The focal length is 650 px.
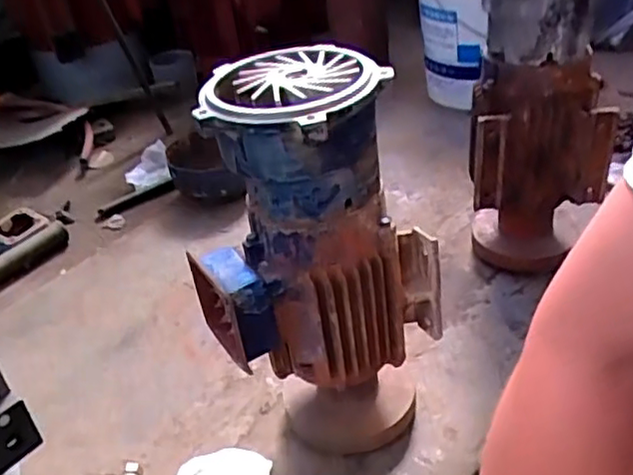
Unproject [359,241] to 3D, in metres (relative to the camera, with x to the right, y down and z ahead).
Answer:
(0.042, 0.004, 0.638)

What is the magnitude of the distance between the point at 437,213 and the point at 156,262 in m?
0.534

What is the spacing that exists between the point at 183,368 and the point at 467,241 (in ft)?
1.722

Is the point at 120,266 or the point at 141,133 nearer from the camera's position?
the point at 120,266

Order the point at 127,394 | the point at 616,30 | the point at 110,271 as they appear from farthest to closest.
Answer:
the point at 616,30, the point at 110,271, the point at 127,394

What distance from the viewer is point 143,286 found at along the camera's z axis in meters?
1.168

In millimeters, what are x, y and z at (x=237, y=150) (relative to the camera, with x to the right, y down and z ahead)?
(-69, -75, 565)

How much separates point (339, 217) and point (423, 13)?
2.796 ft

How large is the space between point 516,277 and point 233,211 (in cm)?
58.3

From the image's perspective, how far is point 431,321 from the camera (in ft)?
2.375

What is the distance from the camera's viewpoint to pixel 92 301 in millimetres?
1141

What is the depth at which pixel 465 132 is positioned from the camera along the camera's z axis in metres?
1.679

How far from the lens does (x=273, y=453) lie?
31.21 inches

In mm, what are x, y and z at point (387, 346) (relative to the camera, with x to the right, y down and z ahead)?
(78, 120, 717)

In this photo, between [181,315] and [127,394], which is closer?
[127,394]

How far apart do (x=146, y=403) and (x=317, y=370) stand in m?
0.308

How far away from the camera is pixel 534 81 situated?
2.690 feet

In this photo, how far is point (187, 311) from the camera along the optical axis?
1.056m

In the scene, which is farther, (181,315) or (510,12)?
(181,315)

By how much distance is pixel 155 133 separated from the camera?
6.374 ft

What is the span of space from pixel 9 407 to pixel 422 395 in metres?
0.477

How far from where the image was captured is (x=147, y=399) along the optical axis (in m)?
0.898

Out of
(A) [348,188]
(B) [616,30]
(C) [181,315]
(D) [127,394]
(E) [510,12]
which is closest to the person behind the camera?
(A) [348,188]
